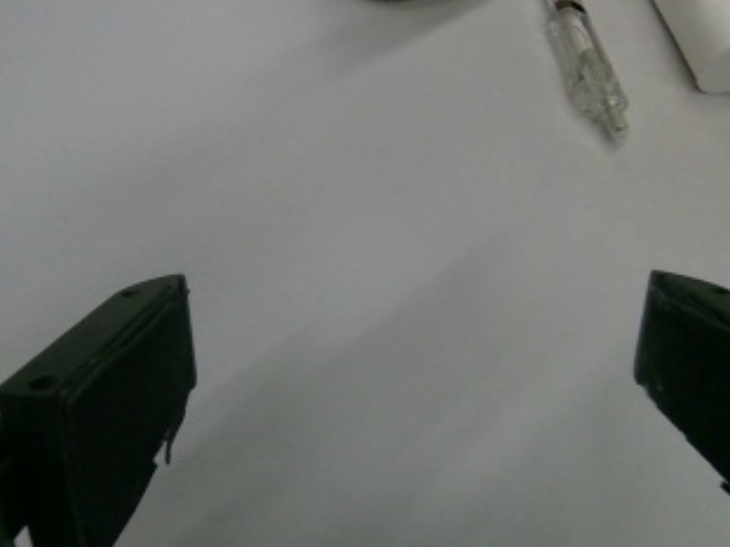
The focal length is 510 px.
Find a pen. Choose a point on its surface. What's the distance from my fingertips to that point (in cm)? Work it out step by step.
Where the fingertips would meet: at (405, 299), depth ≈ 11.4 cm
Pen: at (583, 62), depth ≈ 18.7 cm
Forward = object depth - fingertip depth = 18.7 - 11.4 = 7.3 cm
Right of the fingertips ≈ 7.2 cm
Down from the fingertips ≈ -8.2 cm
Straight-line distance = sqrt(forward^2 + right^2 + down^2) = sqrt(7.3^2 + 7.2^2 + (-8.2)^2) = 13.1 cm
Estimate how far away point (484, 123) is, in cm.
17.7
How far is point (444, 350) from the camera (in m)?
0.138
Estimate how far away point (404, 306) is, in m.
0.143
